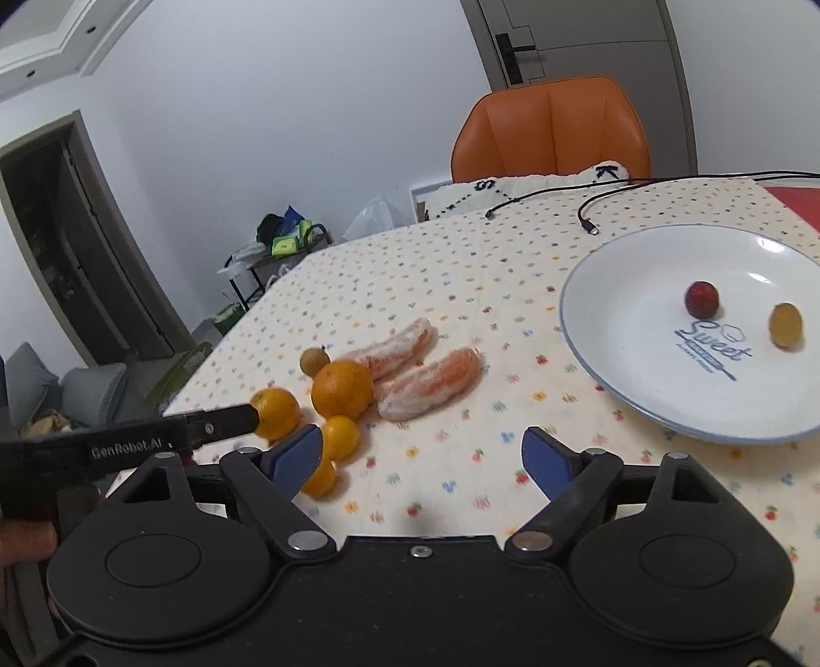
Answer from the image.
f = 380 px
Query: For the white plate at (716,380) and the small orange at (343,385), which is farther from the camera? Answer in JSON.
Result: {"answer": "small orange"}
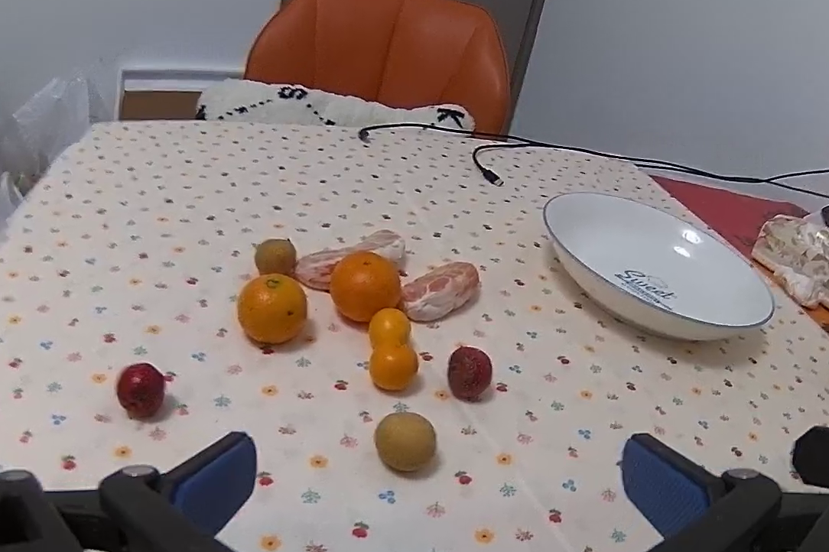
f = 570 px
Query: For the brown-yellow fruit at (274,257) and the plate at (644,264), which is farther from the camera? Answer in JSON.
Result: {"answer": "plate"}
